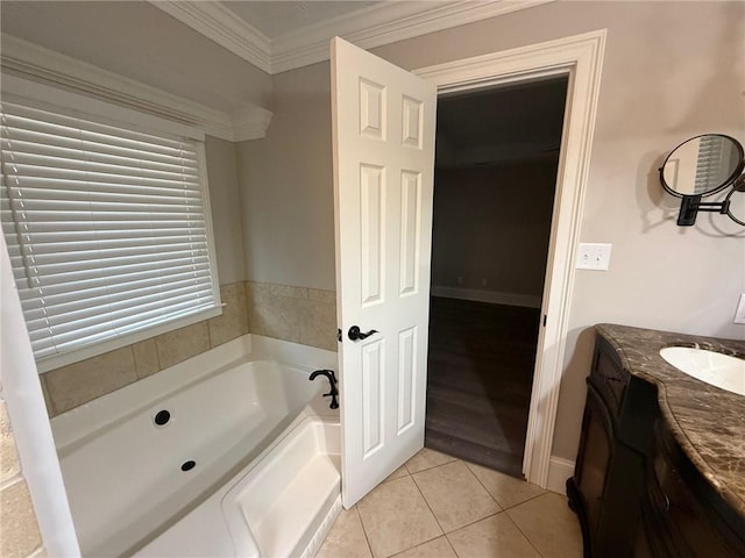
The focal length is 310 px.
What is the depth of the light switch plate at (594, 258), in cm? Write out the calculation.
Endpoints: (577, 257), (610, 257)
True span ≈ 14.6 cm
Apparent span = 610 − 577 = 33 px
Distance = focal length × true span ÷ apparent span = 310 × 14.6 ÷ 33 = 137.2 cm
